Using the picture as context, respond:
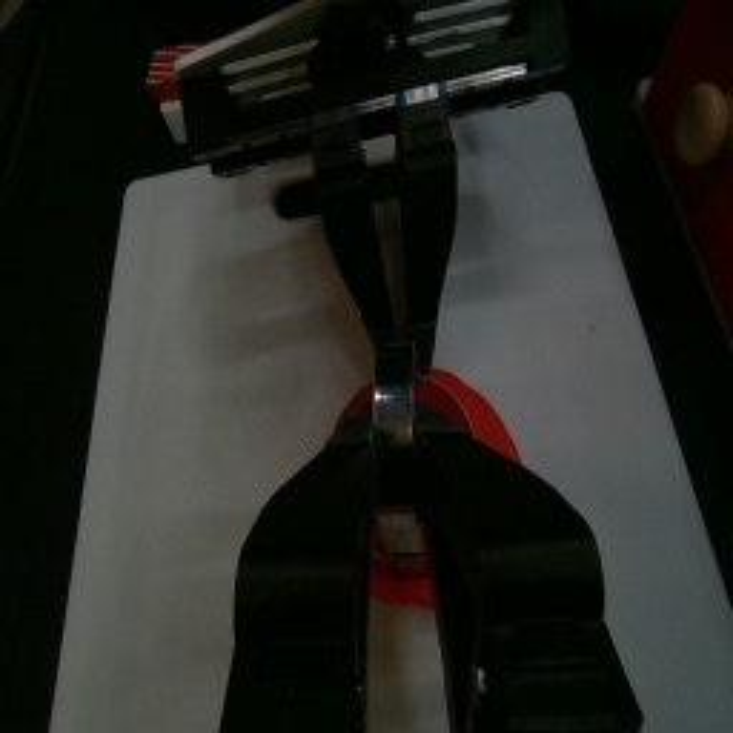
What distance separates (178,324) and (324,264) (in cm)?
8.5

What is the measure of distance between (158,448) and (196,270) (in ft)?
0.27

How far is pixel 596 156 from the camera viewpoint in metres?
0.26

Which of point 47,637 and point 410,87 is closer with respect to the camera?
point 410,87

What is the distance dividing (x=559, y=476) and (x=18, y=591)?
250 mm

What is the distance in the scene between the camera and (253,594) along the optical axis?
0.231 ft

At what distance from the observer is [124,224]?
11.02 inches

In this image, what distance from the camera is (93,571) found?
8.06 inches

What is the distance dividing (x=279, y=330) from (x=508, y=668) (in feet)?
0.63

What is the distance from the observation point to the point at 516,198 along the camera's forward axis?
255 mm

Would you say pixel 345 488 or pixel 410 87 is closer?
pixel 345 488

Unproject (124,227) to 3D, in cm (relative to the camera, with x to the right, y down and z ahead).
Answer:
(-15.0, -6.6, 27.9)

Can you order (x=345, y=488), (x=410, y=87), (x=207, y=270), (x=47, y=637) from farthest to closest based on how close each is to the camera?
1. (x=207, y=270)
2. (x=47, y=637)
3. (x=410, y=87)
4. (x=345, y=488)

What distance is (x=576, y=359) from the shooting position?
218mm

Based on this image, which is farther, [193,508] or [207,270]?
[207,270]

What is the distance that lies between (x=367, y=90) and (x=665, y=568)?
18.5 centimetres

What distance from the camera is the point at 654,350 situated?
0.21m

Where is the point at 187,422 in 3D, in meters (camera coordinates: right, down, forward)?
(-0.089, 0.021, 0.227)

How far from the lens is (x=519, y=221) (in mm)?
250

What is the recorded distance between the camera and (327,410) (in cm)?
22.1

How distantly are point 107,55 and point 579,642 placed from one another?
42.0 cm

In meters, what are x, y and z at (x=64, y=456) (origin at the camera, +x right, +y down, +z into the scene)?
(-0.153, 0.034, 0.227)

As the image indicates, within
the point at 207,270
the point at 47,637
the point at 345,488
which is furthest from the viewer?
the point at 207,270
